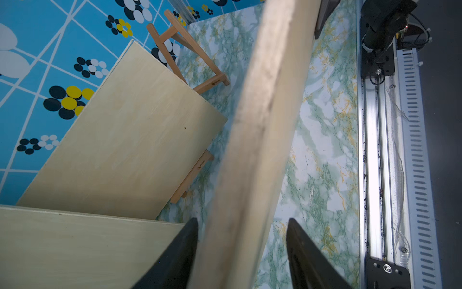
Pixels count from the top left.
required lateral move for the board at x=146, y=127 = Left.
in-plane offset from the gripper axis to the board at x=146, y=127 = Left by 9.6 in and down by 3.4 in.
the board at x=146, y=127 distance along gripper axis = 13.0 in.
